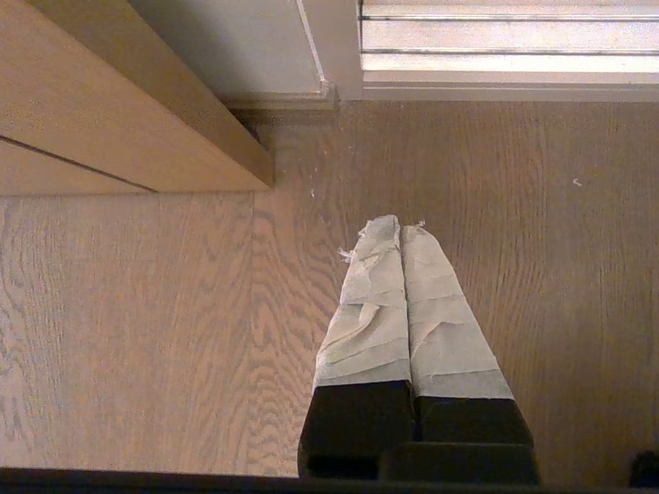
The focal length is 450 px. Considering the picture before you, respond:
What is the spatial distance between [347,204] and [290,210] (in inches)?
3.16

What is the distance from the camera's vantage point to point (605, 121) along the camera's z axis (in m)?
0.595

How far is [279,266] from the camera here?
2.056ft

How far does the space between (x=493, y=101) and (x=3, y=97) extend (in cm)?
55.1

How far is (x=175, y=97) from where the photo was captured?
318mm

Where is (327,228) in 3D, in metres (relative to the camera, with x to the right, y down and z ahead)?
(-0.003, -0.026, 0.623)

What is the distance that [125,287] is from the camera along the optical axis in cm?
64.7

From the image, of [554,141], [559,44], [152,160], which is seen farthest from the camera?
[554,141]

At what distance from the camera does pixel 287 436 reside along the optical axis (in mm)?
614

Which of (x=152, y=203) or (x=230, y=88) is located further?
(x=152, y=203)

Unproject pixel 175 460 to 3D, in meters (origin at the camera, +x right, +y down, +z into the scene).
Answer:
(-0.216, 0.301, 0.630)

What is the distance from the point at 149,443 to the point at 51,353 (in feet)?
0.636

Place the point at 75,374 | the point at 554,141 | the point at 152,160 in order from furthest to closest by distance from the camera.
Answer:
the point at 75,374
the point at 554,141
the point at 152,160

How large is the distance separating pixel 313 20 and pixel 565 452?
611 millimetres

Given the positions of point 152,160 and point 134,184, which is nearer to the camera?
point 152,160

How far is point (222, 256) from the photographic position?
635 mm

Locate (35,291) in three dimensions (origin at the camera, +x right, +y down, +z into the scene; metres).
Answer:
(-0.425, 0.065, 0.662)

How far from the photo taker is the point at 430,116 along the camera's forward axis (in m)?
0.618

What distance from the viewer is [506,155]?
1.985 feet

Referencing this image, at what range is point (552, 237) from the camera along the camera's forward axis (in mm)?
593

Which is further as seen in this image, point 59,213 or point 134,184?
point 59,213

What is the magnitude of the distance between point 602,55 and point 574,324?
0.349m

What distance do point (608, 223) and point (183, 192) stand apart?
58.8 cm
